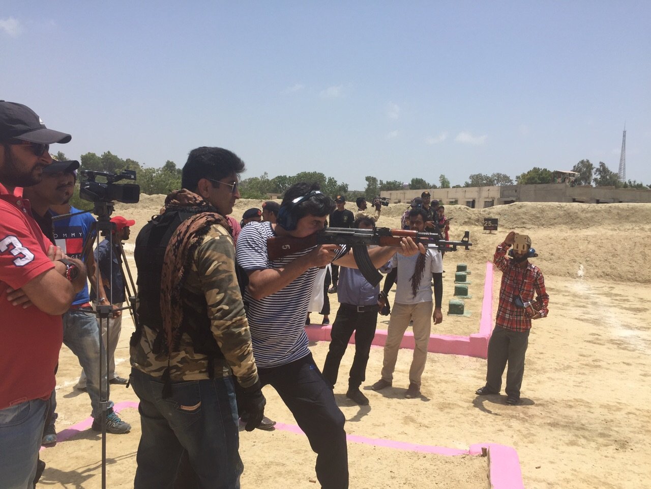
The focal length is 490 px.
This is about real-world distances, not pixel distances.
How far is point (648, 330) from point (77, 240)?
35.8 ft

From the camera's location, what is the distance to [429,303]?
5.71m

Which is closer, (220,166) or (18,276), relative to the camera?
(18,276)

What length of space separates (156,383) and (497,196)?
159 feet

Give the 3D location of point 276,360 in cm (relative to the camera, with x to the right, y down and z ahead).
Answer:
(-28, 68, 287)

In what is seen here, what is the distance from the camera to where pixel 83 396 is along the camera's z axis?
17.5 feet

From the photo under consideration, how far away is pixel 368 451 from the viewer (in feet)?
13.2

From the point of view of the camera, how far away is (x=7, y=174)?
6.81ft

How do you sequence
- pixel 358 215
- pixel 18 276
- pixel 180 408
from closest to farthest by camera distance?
pixel 18 276 < pixel 180 408 < pixel 358 215

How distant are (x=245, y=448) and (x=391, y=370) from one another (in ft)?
7.96

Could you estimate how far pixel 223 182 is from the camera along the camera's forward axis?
8.06ft

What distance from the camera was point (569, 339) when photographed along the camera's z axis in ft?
29.8

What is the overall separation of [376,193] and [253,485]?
74409 millimetres

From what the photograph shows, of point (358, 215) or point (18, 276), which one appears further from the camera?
point (358, 215)

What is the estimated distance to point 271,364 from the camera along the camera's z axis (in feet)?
9.42

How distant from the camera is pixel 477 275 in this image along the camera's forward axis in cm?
1758

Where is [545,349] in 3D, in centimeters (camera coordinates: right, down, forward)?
(370, 176, 823)

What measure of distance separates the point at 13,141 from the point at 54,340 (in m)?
0.86

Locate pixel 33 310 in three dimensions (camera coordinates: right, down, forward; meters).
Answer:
(-1.17, 0.27, 1.96)

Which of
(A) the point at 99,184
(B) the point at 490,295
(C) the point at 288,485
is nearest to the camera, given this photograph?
(A) the point at 99,184

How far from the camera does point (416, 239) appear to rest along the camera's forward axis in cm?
338

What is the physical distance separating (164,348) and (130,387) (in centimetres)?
431

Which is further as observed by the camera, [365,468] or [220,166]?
[365,468]
